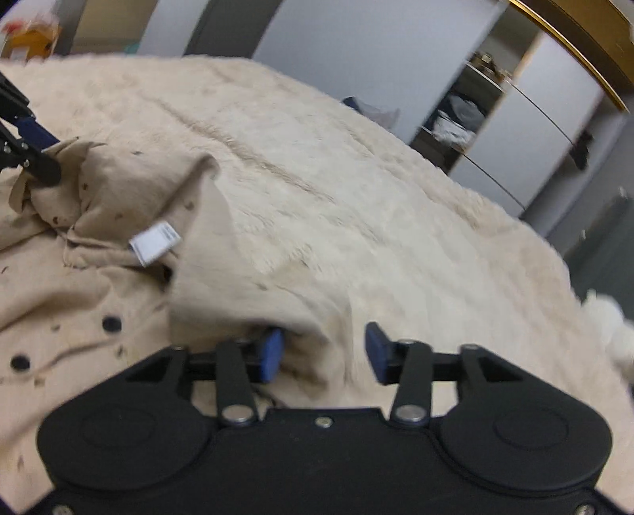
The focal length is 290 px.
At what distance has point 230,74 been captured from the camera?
82.1 cm

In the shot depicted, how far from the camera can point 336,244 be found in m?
0.38

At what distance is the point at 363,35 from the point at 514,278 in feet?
6.84

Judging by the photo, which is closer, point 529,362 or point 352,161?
point 529,362

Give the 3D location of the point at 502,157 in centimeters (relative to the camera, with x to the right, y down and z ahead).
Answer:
(117.7, -70.2, 160.2)

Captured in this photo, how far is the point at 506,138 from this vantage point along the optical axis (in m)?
1.53

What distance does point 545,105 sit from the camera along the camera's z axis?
1.33 m

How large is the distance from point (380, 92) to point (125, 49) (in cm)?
174.7

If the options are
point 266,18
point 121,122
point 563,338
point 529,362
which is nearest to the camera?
point 121,122

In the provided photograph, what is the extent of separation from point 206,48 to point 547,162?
2557mm

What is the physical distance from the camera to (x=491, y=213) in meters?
1.01

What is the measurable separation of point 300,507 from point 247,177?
397 mm

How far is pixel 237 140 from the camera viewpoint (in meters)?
0.45

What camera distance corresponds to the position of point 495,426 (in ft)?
0.15

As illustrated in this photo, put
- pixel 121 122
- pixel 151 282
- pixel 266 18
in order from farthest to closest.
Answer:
pixel 266 18, pixel 121 122, pixel 151 282

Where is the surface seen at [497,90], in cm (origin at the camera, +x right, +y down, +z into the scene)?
(115.7, -116.2, 147.5)

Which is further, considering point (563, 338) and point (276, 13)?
point (276, 13)

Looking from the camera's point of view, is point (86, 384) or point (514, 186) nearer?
point (86, 384)

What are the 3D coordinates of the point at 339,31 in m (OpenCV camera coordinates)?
(0.121, -1.852, 1.810)

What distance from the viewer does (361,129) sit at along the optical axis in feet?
3.29

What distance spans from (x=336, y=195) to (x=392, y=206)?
17.6 cm

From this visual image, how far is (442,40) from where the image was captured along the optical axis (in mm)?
1568

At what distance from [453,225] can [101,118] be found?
882 mm
